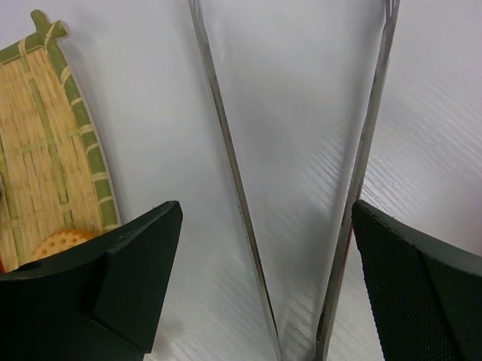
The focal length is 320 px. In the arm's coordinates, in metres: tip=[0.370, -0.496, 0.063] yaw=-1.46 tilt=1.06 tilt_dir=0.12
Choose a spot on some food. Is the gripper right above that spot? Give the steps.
Food: pixel (65, 239)
Where the gripper would land: (266, 212)
Gap right in the image ≈ -0.108 m
Gap up in the image ≈ -0.015 m
Image right, in the arm's axes = (cos(yaw), sin(yaw)) = (cos(-1.46), sin(-1.46)) = (0.111, -0.994)
Image up, in the arm's axes = (-sin(yaw), cos(yaw)) = (0.994, 0.111)
Move = gap right * image right + gap up * image up = -0.108 * (0.111, -0.994) + (-0.015) * (0.994, 0.111) = (-0.027, 0.106) m
Target = tip + move = (0.370, -0.496) + (-0.027, 0.106) = (0.343, -0.390) m
Distance to move = sqrt((-0.027)^2 + 0.106^2) = 0.109 m
Lined up (within 0.02 m)? 0.109 >= 0.02, so no
